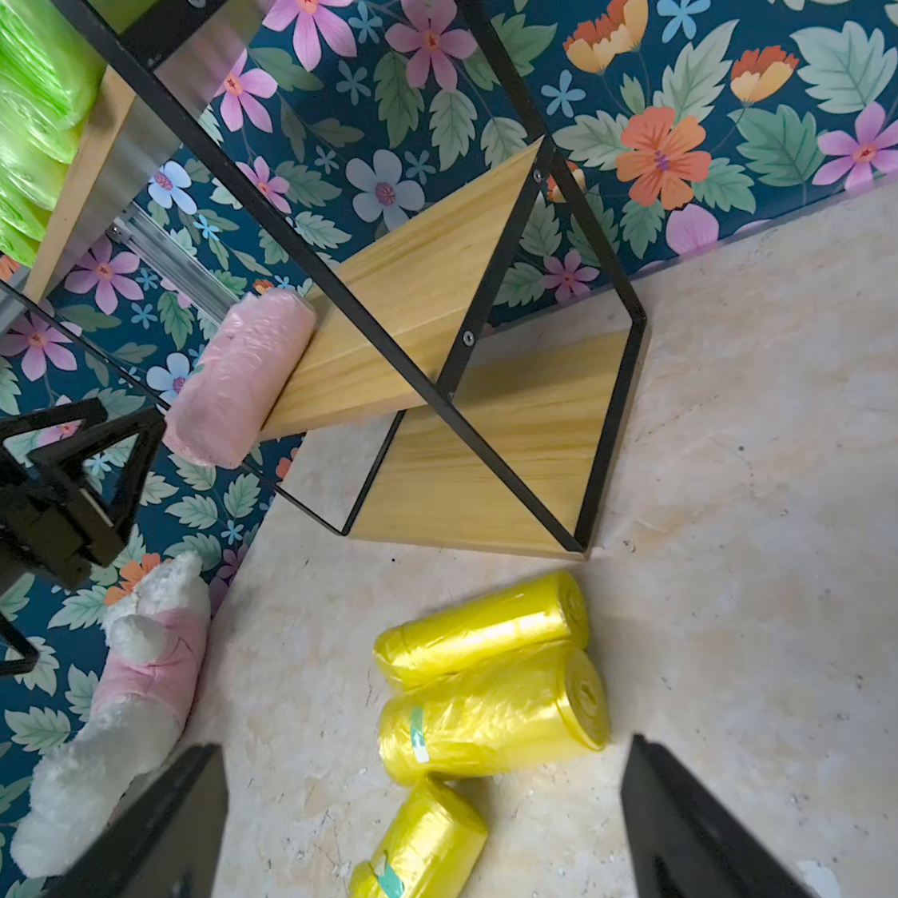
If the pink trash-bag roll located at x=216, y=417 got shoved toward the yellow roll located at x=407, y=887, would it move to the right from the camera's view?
Yes
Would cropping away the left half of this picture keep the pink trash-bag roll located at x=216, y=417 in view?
No
